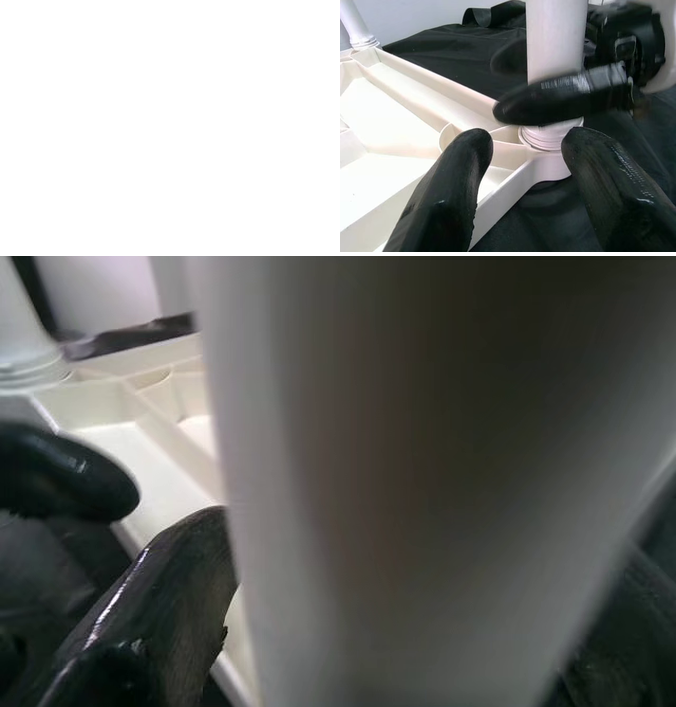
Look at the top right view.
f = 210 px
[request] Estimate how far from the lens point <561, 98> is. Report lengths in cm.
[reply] Approximately 10.0 cm.
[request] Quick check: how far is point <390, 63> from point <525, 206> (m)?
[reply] 0.343 m
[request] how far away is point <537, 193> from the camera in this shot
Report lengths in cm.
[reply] Roughly 19.0 cm.
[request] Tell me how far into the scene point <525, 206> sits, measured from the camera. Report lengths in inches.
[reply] About 7.2 in.
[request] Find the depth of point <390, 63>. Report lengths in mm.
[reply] Looks like 373 mm.
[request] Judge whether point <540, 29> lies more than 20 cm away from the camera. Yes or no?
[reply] No
